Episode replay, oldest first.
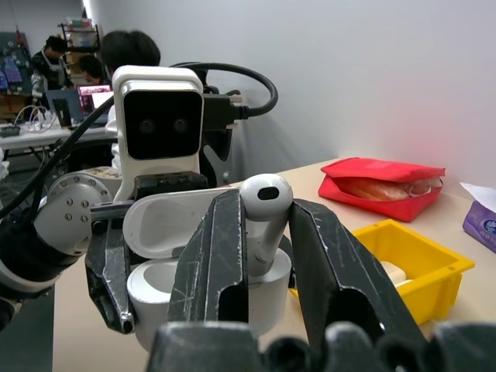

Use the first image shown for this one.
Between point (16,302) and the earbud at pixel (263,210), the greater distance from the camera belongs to point (16,302).
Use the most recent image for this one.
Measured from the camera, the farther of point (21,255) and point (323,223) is point (21,255).
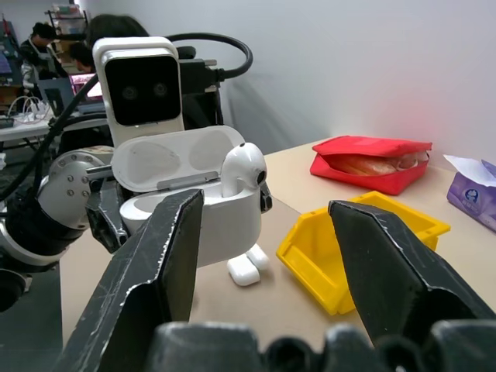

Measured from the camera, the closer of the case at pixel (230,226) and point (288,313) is the case at pixel (230,226).
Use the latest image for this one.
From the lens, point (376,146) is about 642 millimeters away.
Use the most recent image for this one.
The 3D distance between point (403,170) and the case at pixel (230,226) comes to 576 millimeters.
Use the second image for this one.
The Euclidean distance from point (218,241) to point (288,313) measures 264 millimeters.
